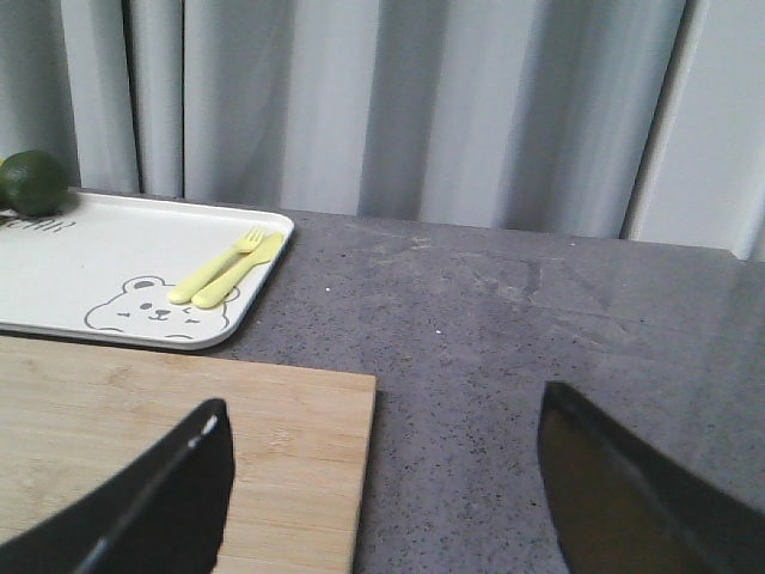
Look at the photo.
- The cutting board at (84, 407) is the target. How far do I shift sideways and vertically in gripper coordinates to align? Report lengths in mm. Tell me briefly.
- Move the gripper 189 millimetres left and 137 millimetres down.
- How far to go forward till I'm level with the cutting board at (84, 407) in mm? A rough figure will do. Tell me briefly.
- Looks like 218 millimetres.
